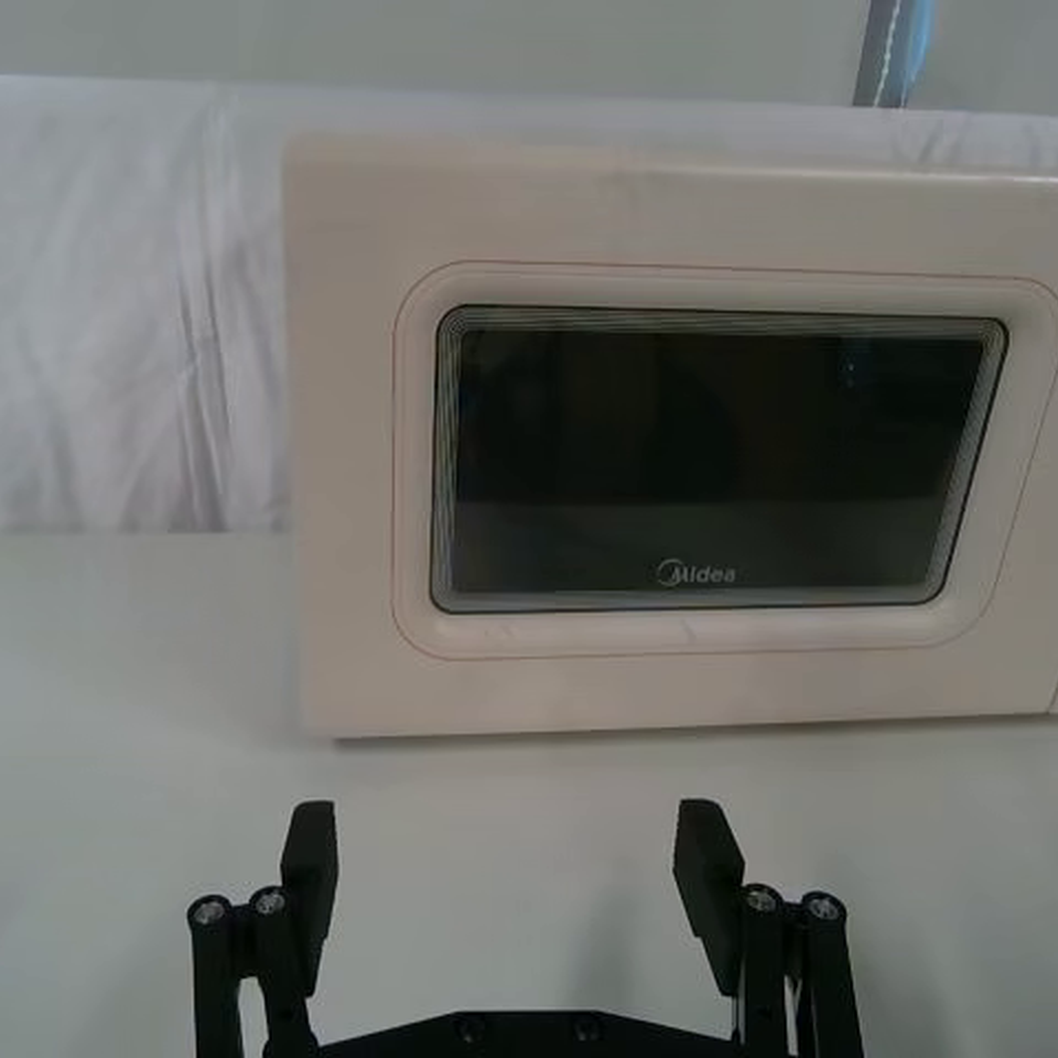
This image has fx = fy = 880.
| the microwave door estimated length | 0.23 meters |
